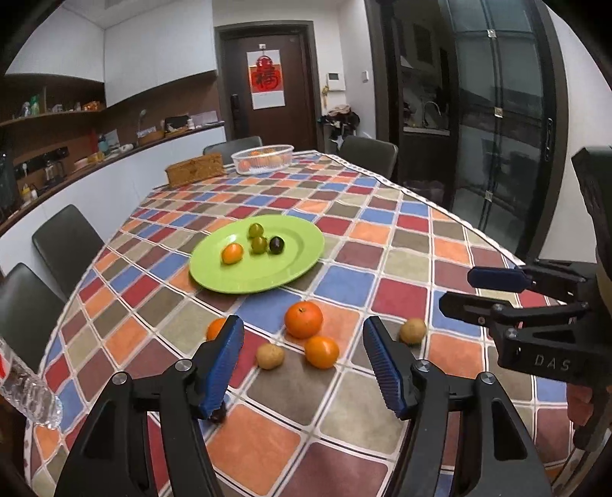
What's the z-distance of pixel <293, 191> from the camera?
625 millimetres
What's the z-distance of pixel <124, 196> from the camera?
1345 millimetres
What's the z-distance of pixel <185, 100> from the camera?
1556 millimetres
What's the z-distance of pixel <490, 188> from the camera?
987 millimetres
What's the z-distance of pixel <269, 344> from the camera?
212 millimetres
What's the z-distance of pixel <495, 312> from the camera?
92 millimetres
